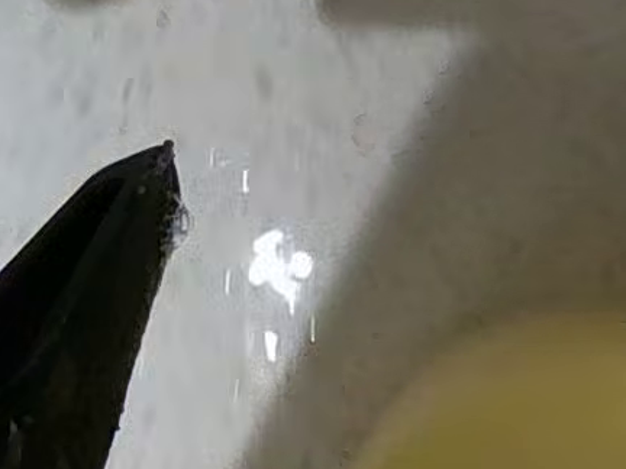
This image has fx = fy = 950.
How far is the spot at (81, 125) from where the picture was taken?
Looks like 216 millimetres.

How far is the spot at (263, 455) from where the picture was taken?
Looks like 240 millimetres.

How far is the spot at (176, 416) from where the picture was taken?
Looks like 238 millimetres.

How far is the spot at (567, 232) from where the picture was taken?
Looks like 213 millimetres.

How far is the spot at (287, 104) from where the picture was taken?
Looks like 210 millimetres.

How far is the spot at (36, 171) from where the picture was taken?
Looks like 221 millimetres.

